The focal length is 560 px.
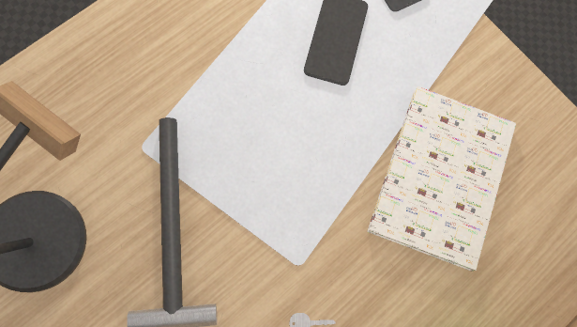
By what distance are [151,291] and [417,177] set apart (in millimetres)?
395

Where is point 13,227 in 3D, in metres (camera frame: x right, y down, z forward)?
(-0.356, 0.083, 0.742)

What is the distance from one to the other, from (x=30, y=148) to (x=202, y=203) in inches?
9.76

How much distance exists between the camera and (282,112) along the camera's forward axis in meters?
0.821

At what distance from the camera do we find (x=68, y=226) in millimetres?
746

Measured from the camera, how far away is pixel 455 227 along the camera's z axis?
0.775 meters

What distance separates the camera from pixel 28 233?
2.431ft

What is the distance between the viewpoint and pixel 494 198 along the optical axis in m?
0.789

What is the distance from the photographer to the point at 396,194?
782 millimetres

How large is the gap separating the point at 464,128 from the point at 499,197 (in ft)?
0.370

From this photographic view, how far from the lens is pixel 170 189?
2.481 ft

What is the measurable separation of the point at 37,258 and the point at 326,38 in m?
0.504

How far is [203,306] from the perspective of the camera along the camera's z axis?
72.5cm

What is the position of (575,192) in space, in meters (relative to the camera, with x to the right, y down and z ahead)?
(0.424, 0.042, 0.820)

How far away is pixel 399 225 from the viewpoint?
771mm

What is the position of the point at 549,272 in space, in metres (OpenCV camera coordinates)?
(0.369, 0.155, 0.787)
